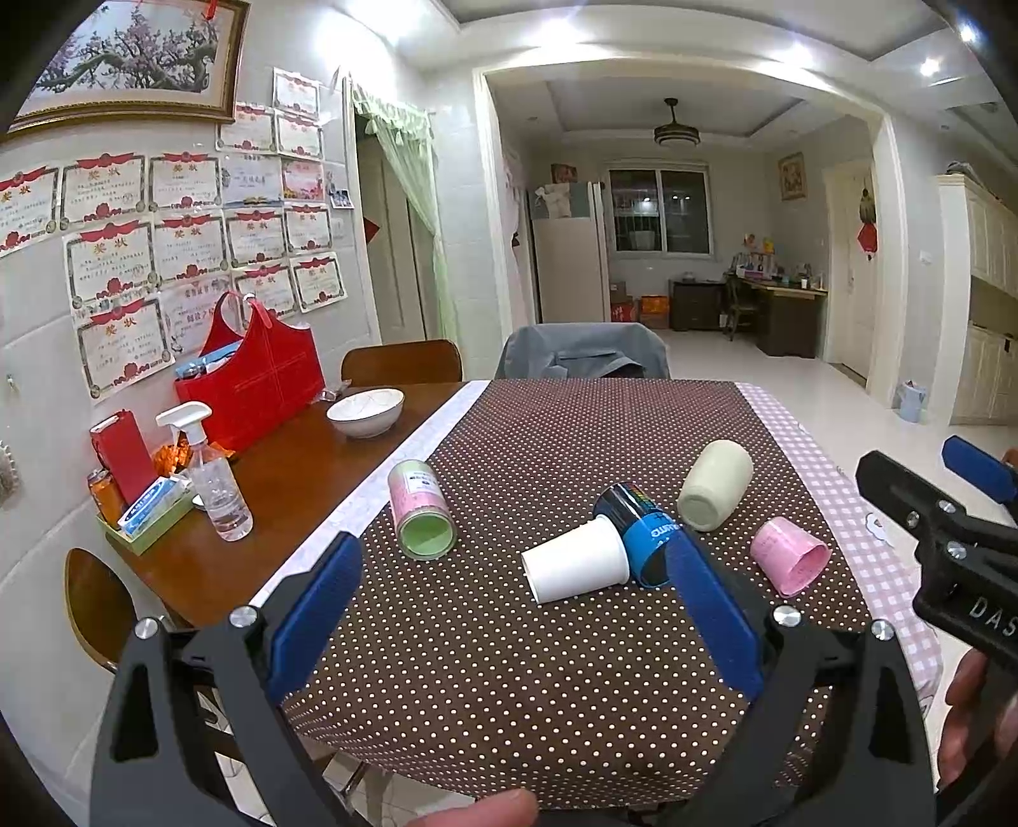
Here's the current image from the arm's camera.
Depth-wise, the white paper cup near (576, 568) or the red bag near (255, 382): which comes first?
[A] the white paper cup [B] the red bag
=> A
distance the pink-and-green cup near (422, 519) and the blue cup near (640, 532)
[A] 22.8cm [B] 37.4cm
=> A
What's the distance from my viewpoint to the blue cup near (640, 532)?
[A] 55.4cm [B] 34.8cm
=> B
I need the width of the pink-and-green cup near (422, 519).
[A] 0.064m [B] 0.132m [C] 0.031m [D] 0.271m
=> A
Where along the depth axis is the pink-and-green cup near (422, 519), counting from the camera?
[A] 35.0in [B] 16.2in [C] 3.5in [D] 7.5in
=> B
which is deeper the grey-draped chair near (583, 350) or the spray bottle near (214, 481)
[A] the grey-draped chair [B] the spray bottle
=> A
